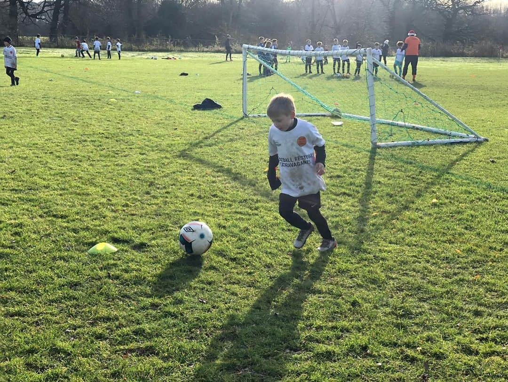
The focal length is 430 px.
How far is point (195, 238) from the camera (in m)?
3.871
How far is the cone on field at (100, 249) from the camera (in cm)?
395.3
